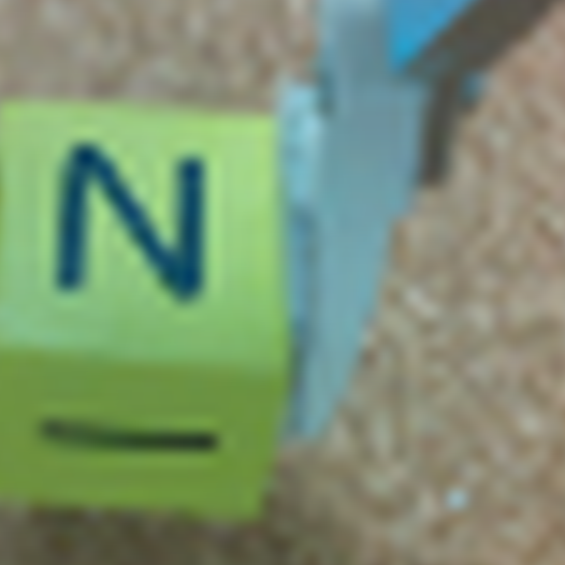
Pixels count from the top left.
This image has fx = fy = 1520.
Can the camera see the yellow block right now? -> yes
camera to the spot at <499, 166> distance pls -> 9.9 inches
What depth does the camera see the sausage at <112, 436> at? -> not in frame
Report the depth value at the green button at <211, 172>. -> not in frame
